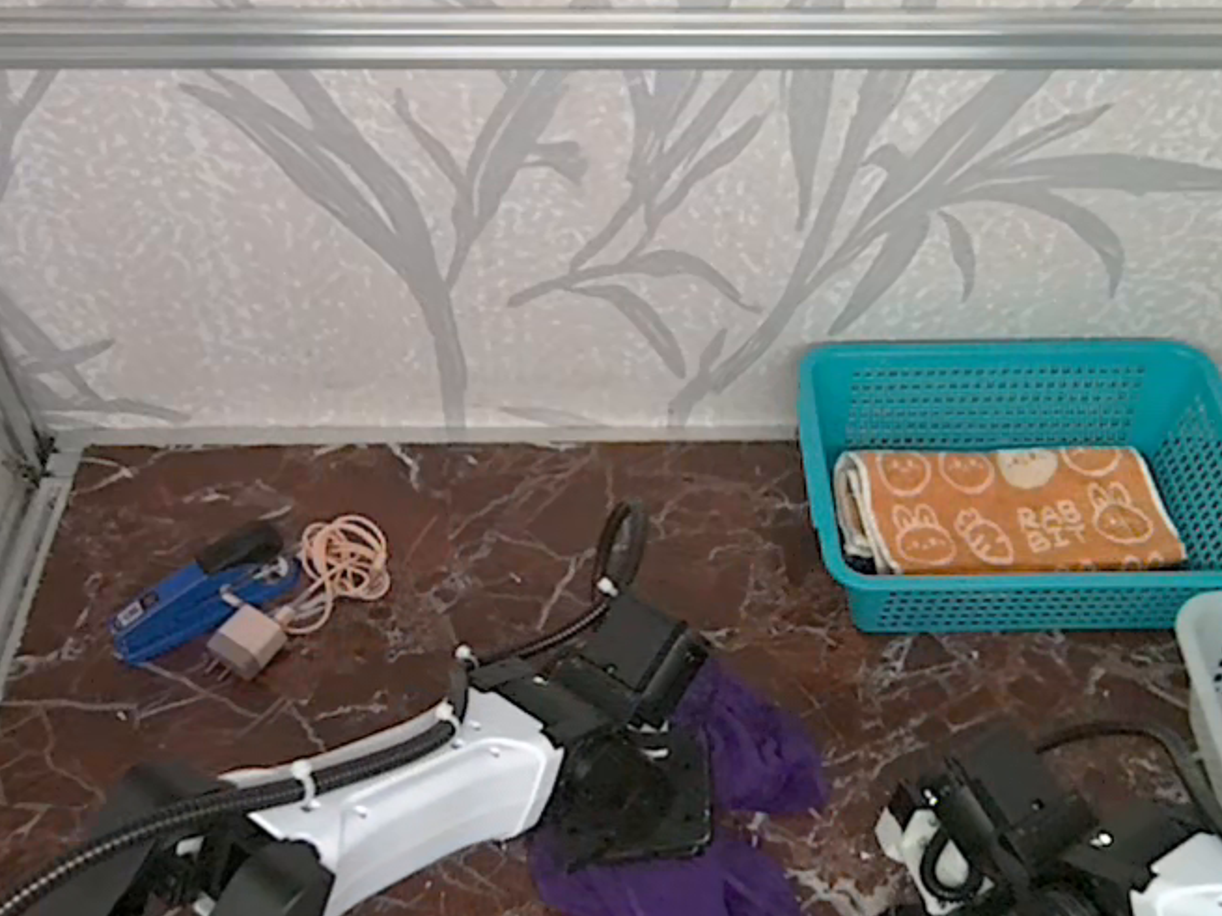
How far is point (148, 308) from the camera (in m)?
1.178
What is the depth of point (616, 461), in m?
1.242
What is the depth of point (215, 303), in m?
1.179
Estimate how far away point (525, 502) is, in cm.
121.0
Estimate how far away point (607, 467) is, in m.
1.232
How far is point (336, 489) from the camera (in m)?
1.224
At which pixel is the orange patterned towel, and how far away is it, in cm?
(911, 510), 114.0 cm
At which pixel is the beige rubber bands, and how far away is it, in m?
(344, 556), 1.147 m
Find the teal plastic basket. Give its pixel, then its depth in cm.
(1166, 400), 119.5 cm
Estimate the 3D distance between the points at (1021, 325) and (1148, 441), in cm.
15.1
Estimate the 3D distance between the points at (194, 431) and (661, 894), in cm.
65.9
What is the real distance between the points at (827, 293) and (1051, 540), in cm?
28.1
